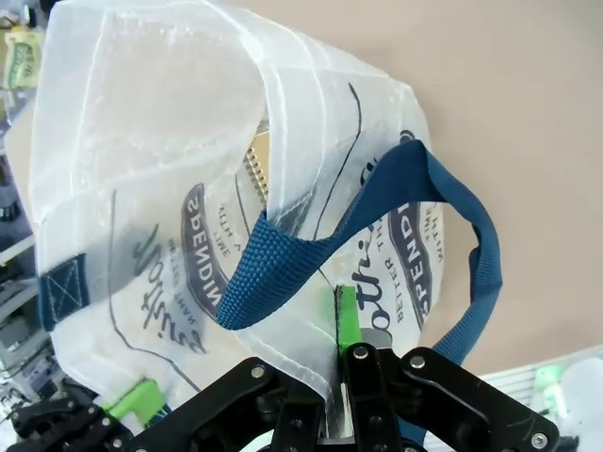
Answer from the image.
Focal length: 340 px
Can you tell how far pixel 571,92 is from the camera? About 25.5cm.
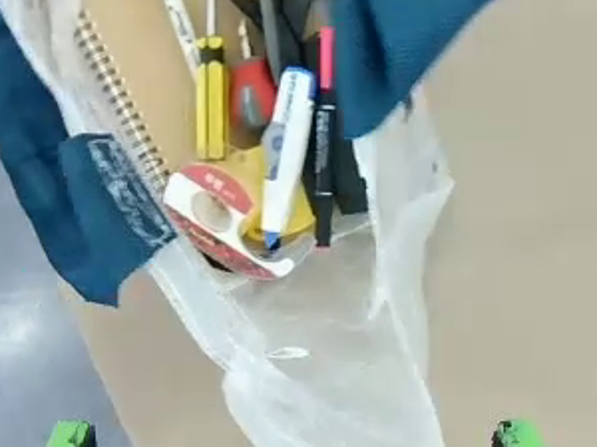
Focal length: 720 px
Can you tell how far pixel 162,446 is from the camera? About 48.2cm.
